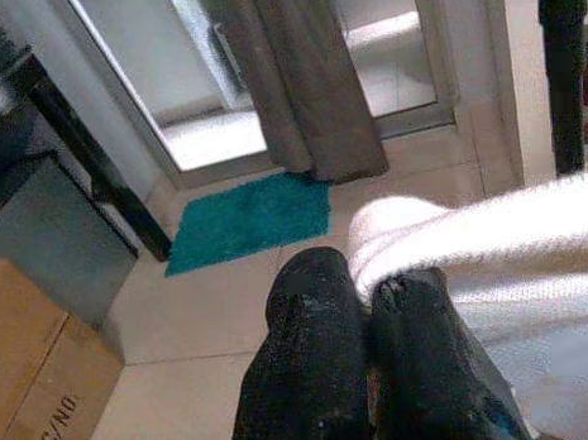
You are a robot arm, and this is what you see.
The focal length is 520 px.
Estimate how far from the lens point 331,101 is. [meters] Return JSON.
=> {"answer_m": 1.180}
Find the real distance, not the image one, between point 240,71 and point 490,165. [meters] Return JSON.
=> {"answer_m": 0.633}
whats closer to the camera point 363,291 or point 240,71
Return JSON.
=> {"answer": "point 363,291"}
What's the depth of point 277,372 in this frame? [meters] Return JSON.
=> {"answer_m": 0.064}
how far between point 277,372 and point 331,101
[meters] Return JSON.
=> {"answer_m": 1.157}
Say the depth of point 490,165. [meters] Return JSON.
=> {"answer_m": 1.209}
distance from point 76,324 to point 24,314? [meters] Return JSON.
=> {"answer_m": 0.122}
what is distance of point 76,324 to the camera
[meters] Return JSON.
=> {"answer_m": 1.107}
